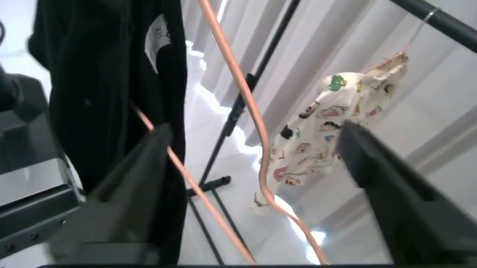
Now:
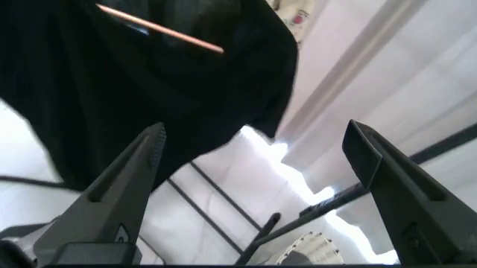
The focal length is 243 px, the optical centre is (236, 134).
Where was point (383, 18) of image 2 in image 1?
[463, 128]
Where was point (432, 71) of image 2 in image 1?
out of view
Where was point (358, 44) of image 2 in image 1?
[432, 147]
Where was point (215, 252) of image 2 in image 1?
out of view
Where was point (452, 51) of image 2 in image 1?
out of view
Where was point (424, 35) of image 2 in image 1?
out of view
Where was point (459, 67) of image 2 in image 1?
out of view
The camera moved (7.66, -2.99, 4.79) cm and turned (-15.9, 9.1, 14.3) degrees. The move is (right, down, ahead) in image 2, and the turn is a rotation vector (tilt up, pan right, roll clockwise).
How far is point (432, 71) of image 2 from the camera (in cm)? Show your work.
Match in image 1: out of view, so can't triangulate
Estimated depth ~ 69.2 cm
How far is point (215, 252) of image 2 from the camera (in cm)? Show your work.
Match in image 1: out of view, so can't triangulate
Estimated depth ~ 104.8 cm
